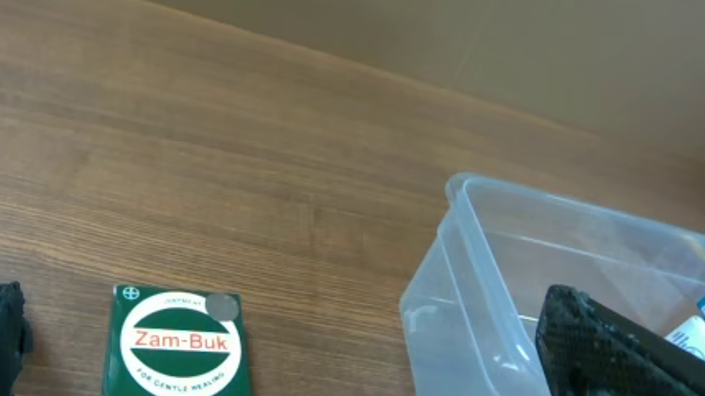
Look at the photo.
- the green Zam-Buk box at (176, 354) lateral side relative to the gripper: Left
- fingertips to the green Zam-Buk box along approach axis: 9.7 cm
- fingertip plane to the container at (526, 239): 18.5 cm
- sideways move to the container at (526, 239): Right by 14.4 cm
- Vertical end effector aim correction toward the green Zam-Buk box (wrist cam): Down
